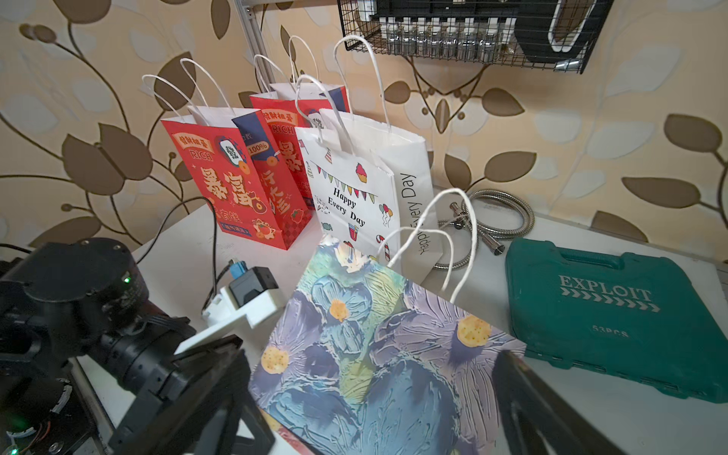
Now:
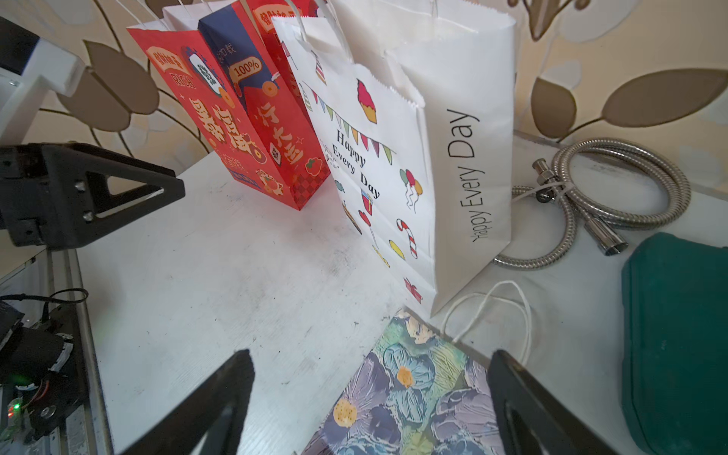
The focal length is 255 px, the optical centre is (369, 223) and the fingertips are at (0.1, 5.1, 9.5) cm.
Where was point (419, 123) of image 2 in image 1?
[392, 181]
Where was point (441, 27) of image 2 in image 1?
[393, 137]
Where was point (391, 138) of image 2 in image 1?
[375, 189]
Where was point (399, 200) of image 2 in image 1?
[378, 222]
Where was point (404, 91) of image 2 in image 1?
[382, 168]
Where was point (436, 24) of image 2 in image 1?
[390, 136]
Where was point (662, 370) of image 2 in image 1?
[521, 303]
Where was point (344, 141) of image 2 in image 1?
[339, 194]
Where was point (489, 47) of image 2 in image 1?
[416, 149]
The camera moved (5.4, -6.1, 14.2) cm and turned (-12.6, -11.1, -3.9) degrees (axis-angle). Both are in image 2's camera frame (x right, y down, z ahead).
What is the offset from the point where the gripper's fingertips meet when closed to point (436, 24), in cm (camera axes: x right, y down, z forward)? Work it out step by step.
In image 1: (390, 136)
Lens distortion: small, but non-square pixels can throw off triangulation
Depth ≈ 14.7 cm
Right of the camera ≈ 3.8 cm
Down from the camera ≈ -10.7 cm
Offset = (right, down, depth) - fingertips = (3.8, -10.7, 14.7) - (0.1, 5.1, 9.5) = (3.7, -15.8, 5.2) cm
Would closing now pinch that exact spot? no
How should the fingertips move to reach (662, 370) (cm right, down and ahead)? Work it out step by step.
In image 1: (521, 303)
Lens distortion: small
Without the rotation = (521, 303) rotated by (12.6, 11.1, 3.9) degrees = (582, 264)
Parallax in y = 264 - 370 = -106 px
Pixels from centre = 264 - 223 = 41 px
Depth = (focal length * move down - pixels from centre * move ahead) / parallax = (255 * (-6.1) - 41 * 14.2) / (-106) = (-1555.5 - 582.2) / (-106) = -2137.7 / (-106) = 20.2 cm
Right of the camera ≈ 23.2 cm
Down from the camera ≈ 11.0 cm
Offset = (right, down, depth) - fingertips = (23.2, 11.0, 20.2) - (0.1, 5.1, 9.5) = (23.1, 5.9, 10.7) cm
Would closing now pinch that exact spot? no
